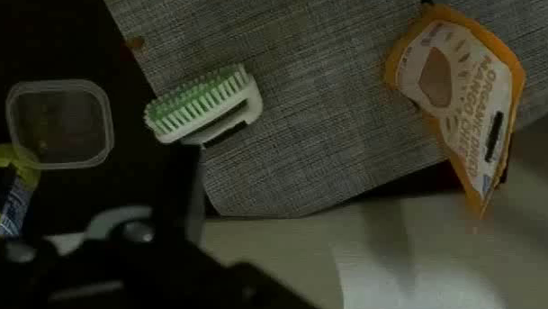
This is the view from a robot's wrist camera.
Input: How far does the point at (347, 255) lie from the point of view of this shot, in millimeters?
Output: Approximately 647 millimeters.
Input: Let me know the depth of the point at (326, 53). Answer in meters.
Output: 0.605 meters from the camera.
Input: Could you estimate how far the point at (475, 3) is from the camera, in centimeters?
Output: 59.7 centimeters or so.
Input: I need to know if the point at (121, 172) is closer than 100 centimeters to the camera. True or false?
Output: true
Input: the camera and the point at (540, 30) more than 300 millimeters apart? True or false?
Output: true
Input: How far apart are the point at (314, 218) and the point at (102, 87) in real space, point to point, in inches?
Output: 10.1 inches or so.
